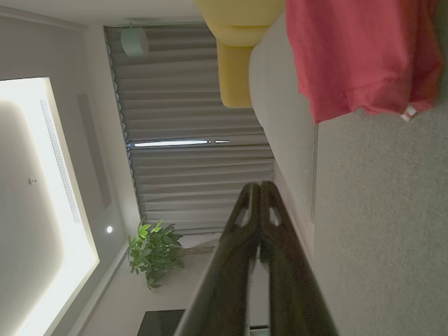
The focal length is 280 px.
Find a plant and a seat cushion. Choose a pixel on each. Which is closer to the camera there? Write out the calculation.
Plant: pixel (155, 246), depth: about 331.7 cm
Seat cushion: pixel (294, 159), depth: about 67.3 cm
Compare the depths: 67.3 < 331.7
Closer to the camera: seat cushion
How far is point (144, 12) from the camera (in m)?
2.607
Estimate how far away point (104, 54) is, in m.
3.293
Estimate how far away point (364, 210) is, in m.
0.236
